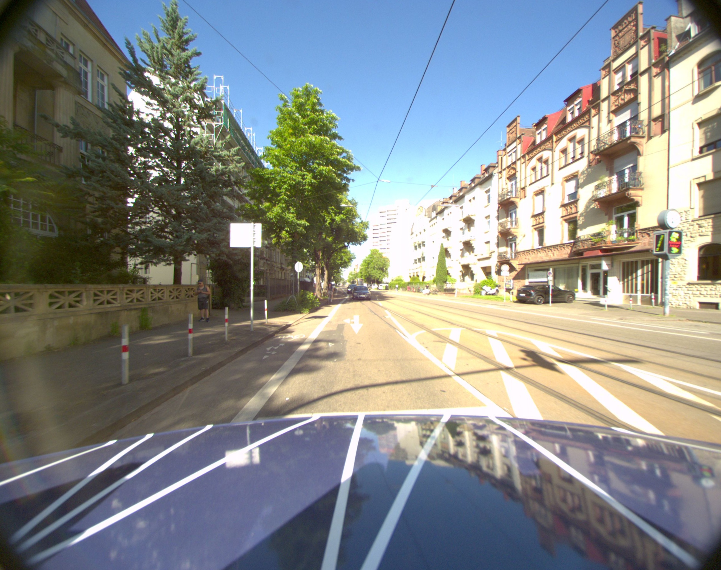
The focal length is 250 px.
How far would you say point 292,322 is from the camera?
1173 cm

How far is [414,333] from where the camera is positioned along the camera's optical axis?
8498mm

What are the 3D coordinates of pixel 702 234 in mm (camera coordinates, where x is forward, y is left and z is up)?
(13923, -18735, 2934)

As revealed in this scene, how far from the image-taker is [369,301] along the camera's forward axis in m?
23.3

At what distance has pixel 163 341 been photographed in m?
7.04

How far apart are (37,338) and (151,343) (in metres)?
1.95

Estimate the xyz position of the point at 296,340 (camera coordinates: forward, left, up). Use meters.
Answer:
(7.96, 2.06, -1.66)

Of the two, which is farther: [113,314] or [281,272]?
[281,272]

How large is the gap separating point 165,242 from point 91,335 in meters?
4.60

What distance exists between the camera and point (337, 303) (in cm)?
2197

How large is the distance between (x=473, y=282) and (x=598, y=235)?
19213 mm

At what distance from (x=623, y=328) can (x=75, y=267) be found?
20167mm

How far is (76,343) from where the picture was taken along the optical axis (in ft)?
19.1

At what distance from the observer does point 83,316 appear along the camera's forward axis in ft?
19.7

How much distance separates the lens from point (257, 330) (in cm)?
906

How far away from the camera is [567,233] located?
22.5 meters

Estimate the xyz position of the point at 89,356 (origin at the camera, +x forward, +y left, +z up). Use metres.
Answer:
(5.50, 5.91, -1.49)

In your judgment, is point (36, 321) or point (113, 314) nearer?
point (36, 321)

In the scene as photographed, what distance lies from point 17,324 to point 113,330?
1995 mm

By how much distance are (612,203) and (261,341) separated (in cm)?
2527

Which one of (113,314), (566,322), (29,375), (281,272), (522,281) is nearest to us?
(29,375)

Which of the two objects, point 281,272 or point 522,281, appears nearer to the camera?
point 522,281

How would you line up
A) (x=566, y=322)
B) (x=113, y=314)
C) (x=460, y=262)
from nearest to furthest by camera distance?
(x=113, y=314)
(x=566, y=322)
(x=460, y=262)
